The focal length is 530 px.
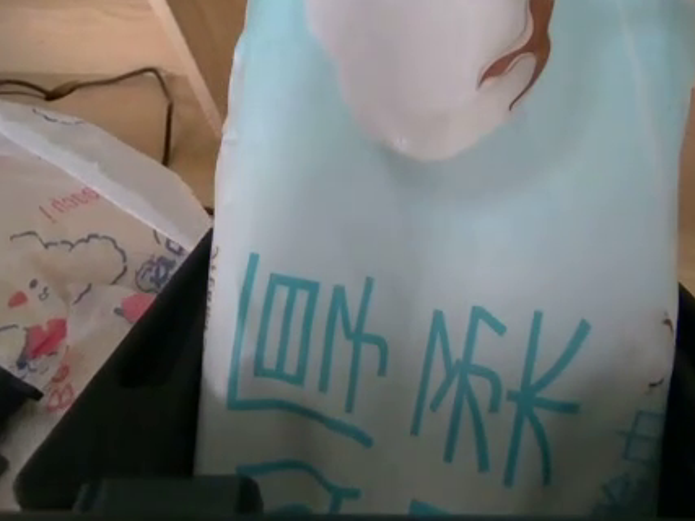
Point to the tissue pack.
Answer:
(451, 264)

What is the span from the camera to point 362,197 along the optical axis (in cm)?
7.9

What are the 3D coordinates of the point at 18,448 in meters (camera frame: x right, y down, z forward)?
(-0.175, 0.100, 0.294)

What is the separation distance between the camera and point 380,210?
0.078 m

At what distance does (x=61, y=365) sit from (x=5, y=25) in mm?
565

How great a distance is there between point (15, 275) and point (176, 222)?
221 mm

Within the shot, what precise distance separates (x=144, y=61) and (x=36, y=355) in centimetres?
38.4

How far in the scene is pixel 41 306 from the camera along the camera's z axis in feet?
1.214

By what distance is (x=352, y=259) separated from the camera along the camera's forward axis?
0.258 feet

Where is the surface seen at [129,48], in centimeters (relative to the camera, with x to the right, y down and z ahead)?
(-24.1, -23.7, 59.4)

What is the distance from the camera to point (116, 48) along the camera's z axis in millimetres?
605

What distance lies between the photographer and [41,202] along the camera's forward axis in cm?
37.4

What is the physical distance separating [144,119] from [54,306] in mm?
259

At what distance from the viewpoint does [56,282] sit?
381 mm

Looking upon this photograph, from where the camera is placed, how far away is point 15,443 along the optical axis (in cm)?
29.5
